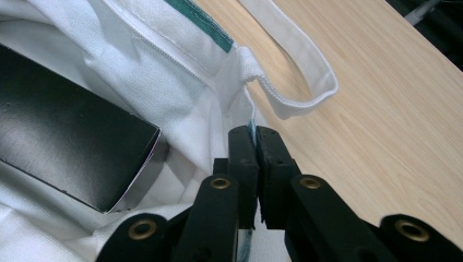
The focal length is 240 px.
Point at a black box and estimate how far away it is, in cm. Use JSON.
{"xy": [81, 144], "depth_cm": 11.4}
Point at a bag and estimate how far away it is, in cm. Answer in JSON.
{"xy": [143, 50], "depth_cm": 14.1}
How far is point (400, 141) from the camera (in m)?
0.224
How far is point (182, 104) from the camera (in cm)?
14.7
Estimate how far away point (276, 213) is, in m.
0.077
